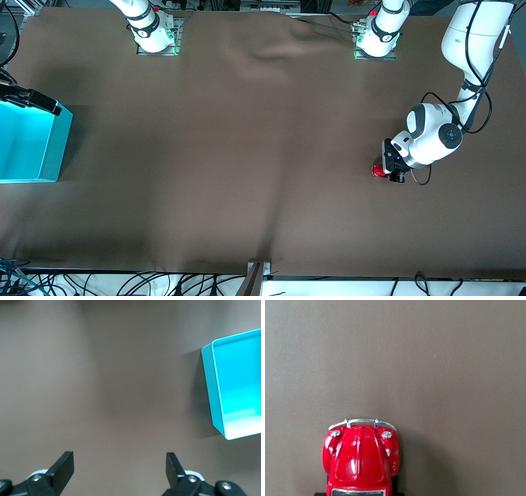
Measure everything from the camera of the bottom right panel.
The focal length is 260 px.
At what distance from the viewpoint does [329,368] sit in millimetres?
165

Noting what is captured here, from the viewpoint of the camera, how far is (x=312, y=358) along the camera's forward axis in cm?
16.4

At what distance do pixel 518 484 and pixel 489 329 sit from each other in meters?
0.104

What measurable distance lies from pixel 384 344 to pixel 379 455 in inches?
2.94

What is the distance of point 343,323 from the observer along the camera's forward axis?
166mm

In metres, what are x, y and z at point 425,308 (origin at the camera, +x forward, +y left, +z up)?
(0.168, -0.019, 0.057)

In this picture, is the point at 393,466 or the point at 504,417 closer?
the point at 393,466

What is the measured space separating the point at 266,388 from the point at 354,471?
8.7cm

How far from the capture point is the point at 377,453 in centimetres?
12.8

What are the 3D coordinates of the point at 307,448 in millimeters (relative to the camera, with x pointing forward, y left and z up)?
(163, 59, -33)

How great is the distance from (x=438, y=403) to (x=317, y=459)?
88 mm

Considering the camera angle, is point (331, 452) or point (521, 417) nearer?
point (331, 452)

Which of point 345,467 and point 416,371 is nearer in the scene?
point 345,467

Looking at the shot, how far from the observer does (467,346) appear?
0.168m

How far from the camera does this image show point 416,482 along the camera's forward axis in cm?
16.8

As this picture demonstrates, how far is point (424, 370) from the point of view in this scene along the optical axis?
168 millimetres

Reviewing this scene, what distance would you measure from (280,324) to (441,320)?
4.13 inches

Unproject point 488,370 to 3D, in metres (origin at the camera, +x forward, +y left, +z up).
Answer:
(0.171, -0.060, 0.018)

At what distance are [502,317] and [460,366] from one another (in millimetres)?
41

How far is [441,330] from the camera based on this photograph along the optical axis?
0.168 metres

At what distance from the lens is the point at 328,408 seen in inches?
6.47
